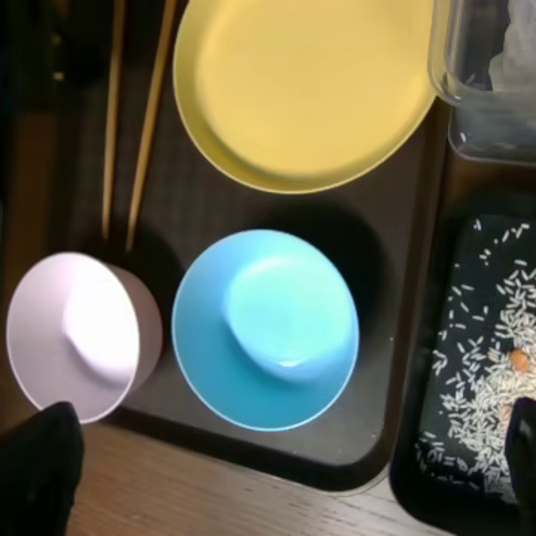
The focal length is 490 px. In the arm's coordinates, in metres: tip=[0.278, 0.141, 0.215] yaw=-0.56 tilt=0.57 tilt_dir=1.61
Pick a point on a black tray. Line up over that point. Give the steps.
Black tray: at (367, 222)
Going straight down, the gripper lands at: (406, 334)
Gap right in the picture ≈ -0.025 m
Gap up in the picture ≈ 0.070 m
Picture right, in the arm's axes = (cos(yaw), sin(yaw)) = (cos(-0.56), sin(-0.56)) = (0.847, -0.531)
Picture up, in the arm's axes = (-sin(yaw), cos(yaw)) = (0.531, 0.847)
Move = gap right × picture right + gap up × picture up = -0.025 × (0.847, -0.531) + 0.070 × (0.531, 0.847) = (0.016, 0.073) m
Target = tip + move = (0.278, 0.141) + (0.016, 0.073) = (0.294, 0.214) m
Distance to move = √(0.016² + 0.073²) = 0.075 m
Lined up to begin with (within 0.02 m)? 0.075 ≥ 0.02, so no
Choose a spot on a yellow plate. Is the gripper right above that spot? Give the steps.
Yellow plate: at (304, 90)
Going straight down, the gripper lands at: (406, 334)
Gap right in the picture ≈ -0.066 m
Gap up in the picture ≈ 0.162 m
Picture right, in the arm's axes = (cos(yaw), sin(yaw)) = (cos(-0.56), sin(-0.56)) = (0.847, -0.531)
Picture up, in the arm's axes = (-sin(yaw), cos(yaw)) = (0.531, 0.847)
Move = gap right × picture right + gap up × picture up = -0.066 × (0.847, -0.531) + 0.162 × (0.531, 0.847) = (0.030, 0.172) m
Target = tip + move = (0.278, 0.141) + (0.030, 0.172) = (0.308, 0.313) m
Distance to move = √(0.030² + 0.172²) = 0.175 m
Lined up (within 0.02 m)? 0.175 ≥ 0.02, so no
